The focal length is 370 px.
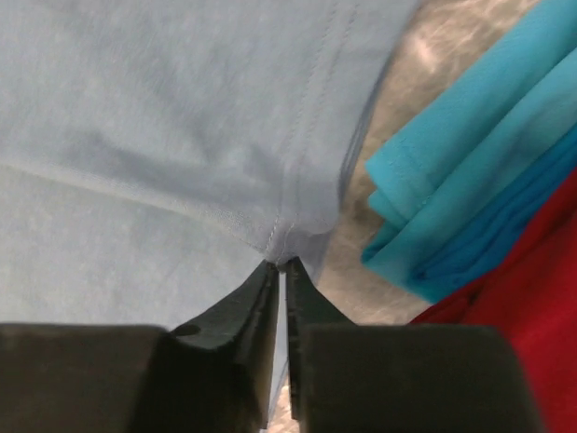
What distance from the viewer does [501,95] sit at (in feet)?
0.400

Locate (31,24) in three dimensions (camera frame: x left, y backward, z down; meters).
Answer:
(0.090, -0.130, -0.068)

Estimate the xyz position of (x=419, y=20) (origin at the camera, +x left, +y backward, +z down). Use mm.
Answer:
(-46, -127, -69)

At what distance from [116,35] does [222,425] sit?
0.444 feet

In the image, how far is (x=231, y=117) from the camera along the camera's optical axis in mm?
145

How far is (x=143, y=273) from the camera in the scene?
17.4 centimetres

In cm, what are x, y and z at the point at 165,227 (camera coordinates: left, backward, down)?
(5.5, -16.3, 0.5)

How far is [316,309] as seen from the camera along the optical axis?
88mm

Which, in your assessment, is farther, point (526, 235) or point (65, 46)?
point (65, 46)

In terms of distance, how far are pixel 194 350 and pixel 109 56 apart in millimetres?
133

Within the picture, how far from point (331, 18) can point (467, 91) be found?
5.3cm

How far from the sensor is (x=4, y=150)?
0.145 metres

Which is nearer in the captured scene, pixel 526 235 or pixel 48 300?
pixel 526 235

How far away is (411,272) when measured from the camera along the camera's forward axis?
0.157m

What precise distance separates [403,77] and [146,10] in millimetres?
95

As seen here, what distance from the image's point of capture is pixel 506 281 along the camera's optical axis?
0.106m

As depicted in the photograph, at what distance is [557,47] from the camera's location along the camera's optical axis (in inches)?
4.52

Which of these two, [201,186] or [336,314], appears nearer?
[336,314]

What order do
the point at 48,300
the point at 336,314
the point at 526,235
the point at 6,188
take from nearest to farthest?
the point at 336,314 → the point at 526,235 → the point at 6,188 → the point at 48,300

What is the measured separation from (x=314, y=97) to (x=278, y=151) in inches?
1.01

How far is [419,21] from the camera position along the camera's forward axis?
0.417 feet

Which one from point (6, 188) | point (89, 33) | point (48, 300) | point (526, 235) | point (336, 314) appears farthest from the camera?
point (48, 300)

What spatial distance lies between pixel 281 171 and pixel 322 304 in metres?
0.073
